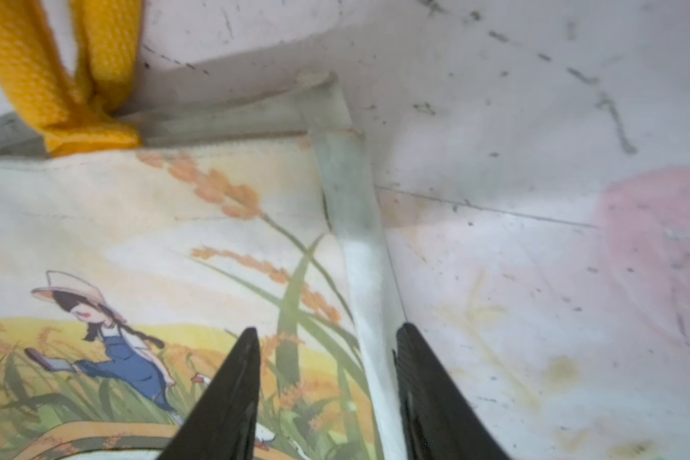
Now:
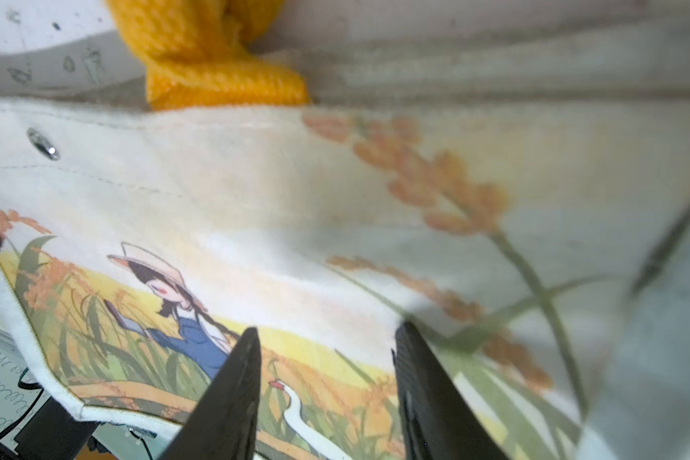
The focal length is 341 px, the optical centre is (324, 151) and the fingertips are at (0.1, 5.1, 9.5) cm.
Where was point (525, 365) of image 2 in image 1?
[325, 306]
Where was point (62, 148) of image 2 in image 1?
out of view
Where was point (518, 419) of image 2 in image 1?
[336, 347]
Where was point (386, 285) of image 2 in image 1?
[231, 266]
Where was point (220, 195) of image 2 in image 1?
[107, 213]
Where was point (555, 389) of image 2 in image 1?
[343, 319]
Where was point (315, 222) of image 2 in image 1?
[169, 224]
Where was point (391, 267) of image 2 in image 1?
[227, 251]
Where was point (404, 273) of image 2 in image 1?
[235, 253]
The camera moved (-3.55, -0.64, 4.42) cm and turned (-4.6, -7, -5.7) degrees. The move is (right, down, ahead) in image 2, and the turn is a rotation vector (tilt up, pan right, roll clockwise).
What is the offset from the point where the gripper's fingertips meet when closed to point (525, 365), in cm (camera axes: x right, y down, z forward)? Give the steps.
Same point in image 1: (325, 306)
Lens distortion: small
With the camera's turn undone = (325, 306) rotated by (4.6, 7, 5.7) degrees = (352, 276)
Shift in x = 352 − 525 = -173 px
Pixels from centre = 352 − 324 = 28 px
Depth = (focal length × move right − pixels from centre × move ahead) ÷ shift = (341 × (-3.55) − 28 × 4.42) ÷ (-173) = (-1210.55 − 123.76) ÷ (-173) = -1334.31 ÷ (-173) = 7.7 cm
Right of the camera ≈ 4.5 cm
Down from the camera ≈ 4.5 cm
Offset = (right, down, depth) − fingertips = (4.5, 4.5, 7.7) − (0.1, 5.1, 9.5) = (4.4, -0.6, -1.8) cm
Between the fingers? maybe
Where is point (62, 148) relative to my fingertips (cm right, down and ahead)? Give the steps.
Same point in image 1: out of view, so can't triangulate
Depth ≈ 10.3 cm
Right of the camera = (x − centre x) × depth ÷ focal length = (62 − 324) × 10.3 ÷ 341 = -7.9 cm
Down from the camera = (y − centre y) × depth ÷ focal length = (148 − 151) × 10.3 ÷ 341 = -0.1 cm
Offset = (right, down, depth) − fingertips = (-7.9, -0.1, 10.3) − (0.1, 5.1, 9.5) = (-8.0, -5.2, 0.8) cm
Between the fingers? no
